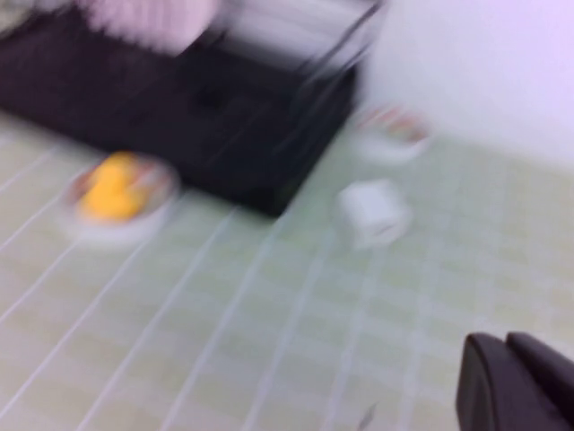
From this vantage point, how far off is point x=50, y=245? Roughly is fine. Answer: Approximately 43 cm
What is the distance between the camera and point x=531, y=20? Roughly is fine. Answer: Approximately 58 cm
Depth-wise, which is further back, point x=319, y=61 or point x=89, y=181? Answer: Point x=319, y=61
